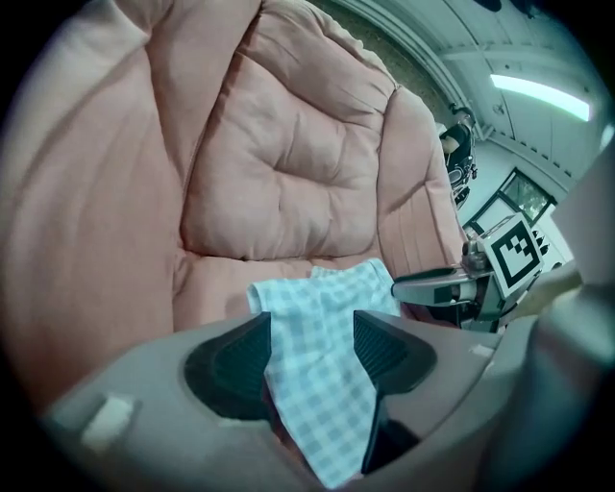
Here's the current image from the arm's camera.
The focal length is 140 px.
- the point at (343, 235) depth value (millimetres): 308
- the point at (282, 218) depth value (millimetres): 245
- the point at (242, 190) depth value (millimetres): 197
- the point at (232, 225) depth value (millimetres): 191
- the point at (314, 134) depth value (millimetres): 254
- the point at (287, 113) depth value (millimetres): 216
